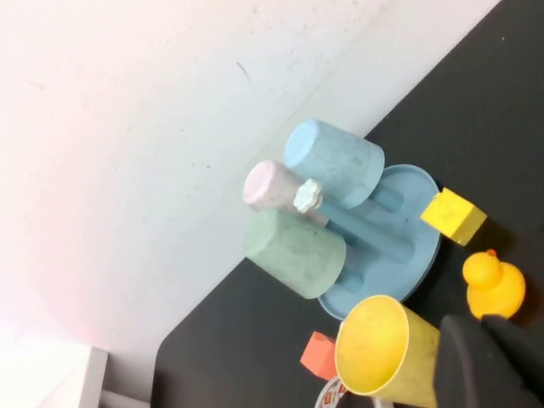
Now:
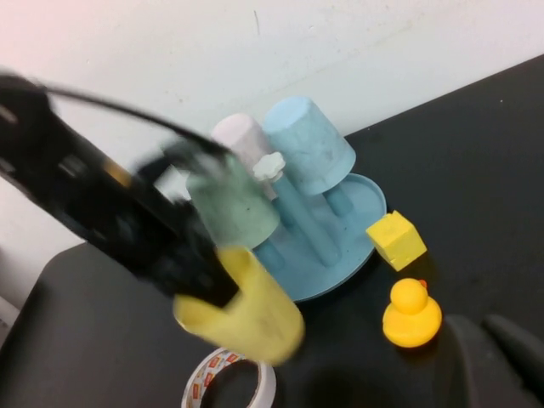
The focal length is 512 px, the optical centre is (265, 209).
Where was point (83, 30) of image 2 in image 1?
[103, 144]
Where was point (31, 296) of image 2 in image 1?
[155, 388]
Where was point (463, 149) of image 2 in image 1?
[485, 100]
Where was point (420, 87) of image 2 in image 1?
[420, 58]
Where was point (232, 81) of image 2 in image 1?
[245, 129]
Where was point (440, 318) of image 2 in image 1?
[523, 280]
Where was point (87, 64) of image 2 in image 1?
[118, 170]
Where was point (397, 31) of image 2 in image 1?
[374, 19]
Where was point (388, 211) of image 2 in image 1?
[439, 188]
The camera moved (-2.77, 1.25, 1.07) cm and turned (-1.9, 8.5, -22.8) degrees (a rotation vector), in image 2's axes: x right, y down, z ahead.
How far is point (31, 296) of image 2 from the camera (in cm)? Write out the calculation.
Match in image 1: (155, 388)
Lens distortion: small
With the camera's turn undone = (155, 388) rotated by (1.9, -8.5, 22.8) degrees = (14, 304)
Parallax in x = 14 - 31 = -17 px
Pixels from centre = 14 - 265 = -251 px
Depth = (focal length * move right - pixels from centre * move ahead) / parallax = (512 * (-2.77) - (-251) * 1.07) / (-17) = (-1418.24 - (-268.57)) / (-17) = -1149.67 / (-17) = 67.6 cm
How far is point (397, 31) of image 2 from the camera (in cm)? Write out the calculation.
Match in image 1: (374, 19)
Lens distortion: small
With the camera's turn undone = (374, 19) rotated by (1.9, -8.5, 22.8) degrees = (366, 48)
Parallax in x = 366 - 397 = -31 px
Pixels from centre = 366 - 265 = 101 px
Depth = (focal length * move right - pixels from centre * move ahead) / parallax = (512 * (-2.77) - 101 * 1.07) / (-31) = (-1418.24 - 108.07) / (-31) = -1526.31 / (-31) = 49.2 cm
